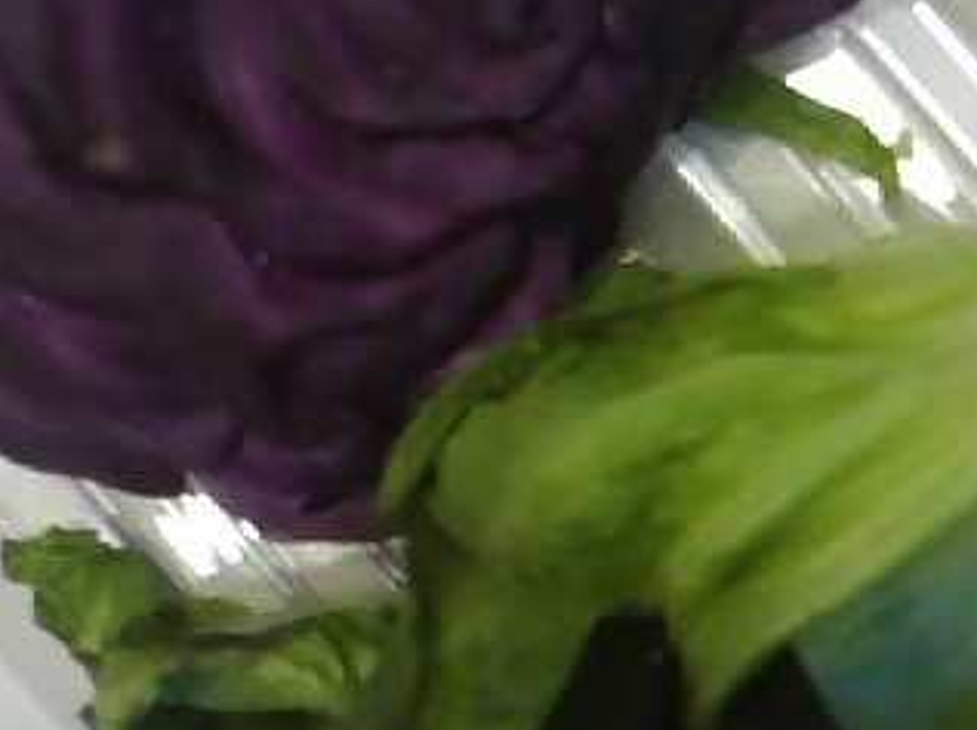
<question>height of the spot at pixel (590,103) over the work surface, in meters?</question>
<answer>0.034 m</answer>
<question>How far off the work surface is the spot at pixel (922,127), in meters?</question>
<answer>0.000 m</answer>
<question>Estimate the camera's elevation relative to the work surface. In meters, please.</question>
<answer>0.171 m</answer>
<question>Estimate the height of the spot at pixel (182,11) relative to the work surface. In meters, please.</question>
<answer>0.042 m</answer>
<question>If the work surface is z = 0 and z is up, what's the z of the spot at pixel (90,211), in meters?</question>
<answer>0.042 m</answer>
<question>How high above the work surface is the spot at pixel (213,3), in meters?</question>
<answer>0.041 m</answer>
